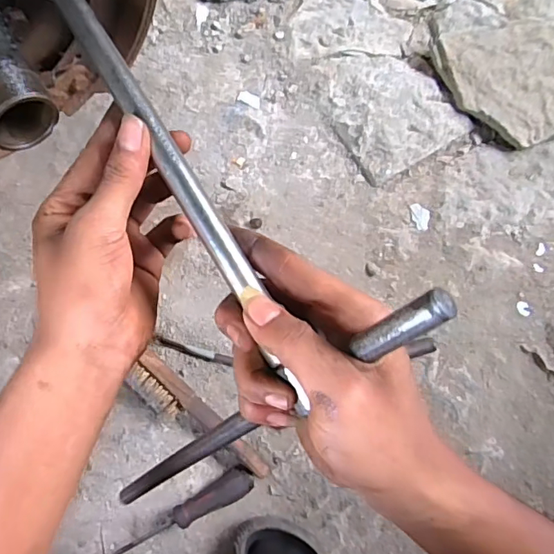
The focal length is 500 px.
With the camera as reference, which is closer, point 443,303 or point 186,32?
point 443,303

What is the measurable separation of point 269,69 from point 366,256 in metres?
0.294

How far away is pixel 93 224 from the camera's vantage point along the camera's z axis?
9.46 inches

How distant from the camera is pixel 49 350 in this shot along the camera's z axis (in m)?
0.240

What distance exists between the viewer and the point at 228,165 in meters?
0.686

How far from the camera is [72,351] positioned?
243 millimetres

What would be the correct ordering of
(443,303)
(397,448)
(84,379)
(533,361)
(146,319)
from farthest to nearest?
(533,361), (146,319), (84,379), (397,448), (443,303)

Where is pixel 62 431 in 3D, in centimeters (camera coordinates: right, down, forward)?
(-11.3, 8.2, 25.1)

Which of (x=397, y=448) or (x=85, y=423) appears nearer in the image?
(x=397, y=448)

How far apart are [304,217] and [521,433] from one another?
0.379 m

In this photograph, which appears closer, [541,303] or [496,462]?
[496,462]

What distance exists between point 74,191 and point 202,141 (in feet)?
1.457

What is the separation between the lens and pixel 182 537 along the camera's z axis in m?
0.555

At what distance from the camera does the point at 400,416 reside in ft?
0.714

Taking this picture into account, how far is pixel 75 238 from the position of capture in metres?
0.242

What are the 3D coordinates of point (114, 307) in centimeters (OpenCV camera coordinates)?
(-8.3, 1.6, 24.8)

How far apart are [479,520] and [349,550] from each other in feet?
1.260

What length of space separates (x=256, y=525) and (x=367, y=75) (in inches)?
23.31

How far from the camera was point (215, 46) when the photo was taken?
2.346 feet

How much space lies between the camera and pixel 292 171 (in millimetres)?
697

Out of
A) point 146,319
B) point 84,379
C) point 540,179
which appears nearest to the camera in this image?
point 84,379

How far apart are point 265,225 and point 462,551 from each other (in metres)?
0.485

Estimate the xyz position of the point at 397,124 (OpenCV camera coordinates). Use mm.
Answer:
(161, -205, 704)
